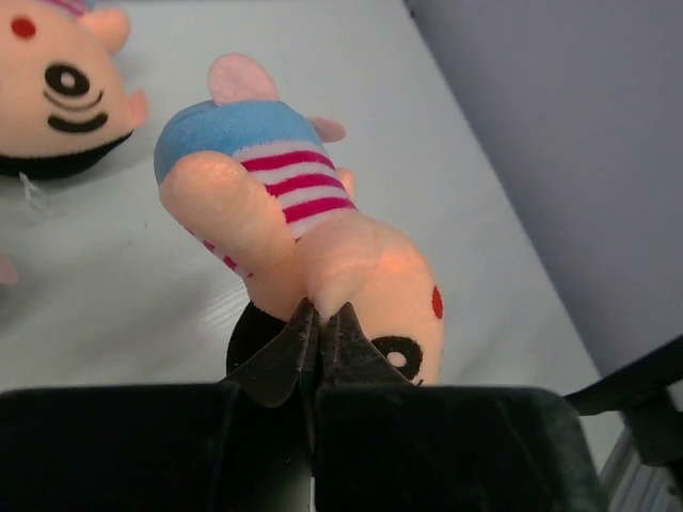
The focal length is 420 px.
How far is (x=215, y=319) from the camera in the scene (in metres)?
0.33

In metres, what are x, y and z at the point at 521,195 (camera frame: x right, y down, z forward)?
(0.266, -0.100, 0.625)

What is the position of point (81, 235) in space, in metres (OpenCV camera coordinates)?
(-0.191, -0.020, 0.300)

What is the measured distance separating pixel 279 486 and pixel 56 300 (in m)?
0.29

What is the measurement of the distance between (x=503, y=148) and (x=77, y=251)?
1.829 feet

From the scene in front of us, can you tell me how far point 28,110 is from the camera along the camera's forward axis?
0.759 ft

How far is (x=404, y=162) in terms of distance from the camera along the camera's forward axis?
1.637 ft

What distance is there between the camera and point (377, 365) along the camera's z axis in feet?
0.29

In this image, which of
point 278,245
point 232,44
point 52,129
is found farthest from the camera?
point 232,44

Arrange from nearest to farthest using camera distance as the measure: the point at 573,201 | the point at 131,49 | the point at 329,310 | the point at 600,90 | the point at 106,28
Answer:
the point at 329,310
the point at 106,28
the point at 131,49
the point at 600,90
the point at 573,201

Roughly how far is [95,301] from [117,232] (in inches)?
2.15

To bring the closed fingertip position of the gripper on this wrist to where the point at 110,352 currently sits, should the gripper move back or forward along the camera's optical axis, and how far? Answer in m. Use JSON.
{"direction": "forward", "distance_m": 0.141}

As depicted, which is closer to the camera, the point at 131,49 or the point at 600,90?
the point at 131,49

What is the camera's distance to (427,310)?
162 mm

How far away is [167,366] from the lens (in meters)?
0.31

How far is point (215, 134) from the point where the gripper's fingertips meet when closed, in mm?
75

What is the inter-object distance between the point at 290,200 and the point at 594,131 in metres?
0.52

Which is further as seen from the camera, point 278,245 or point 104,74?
point 104,74

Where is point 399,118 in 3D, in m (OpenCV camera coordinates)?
(0.068, -0.177, 0.515)

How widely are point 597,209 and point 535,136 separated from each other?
5.13 inches

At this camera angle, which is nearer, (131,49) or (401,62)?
(131,49)

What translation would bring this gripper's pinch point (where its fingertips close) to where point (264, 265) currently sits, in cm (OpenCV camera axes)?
(-2.3, -1.5, 0.1)

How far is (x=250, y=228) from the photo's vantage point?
142 mm

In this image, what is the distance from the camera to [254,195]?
14.1cm

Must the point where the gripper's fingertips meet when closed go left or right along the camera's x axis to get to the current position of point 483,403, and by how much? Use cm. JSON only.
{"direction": "right", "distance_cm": 1.7}

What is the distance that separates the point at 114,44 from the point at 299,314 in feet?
0.90

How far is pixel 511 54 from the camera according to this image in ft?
1.83
